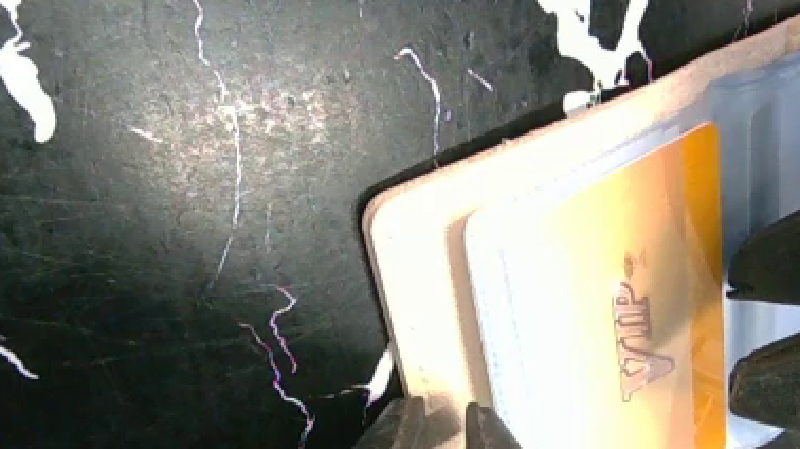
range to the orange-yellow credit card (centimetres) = 16.1
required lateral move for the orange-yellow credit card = right
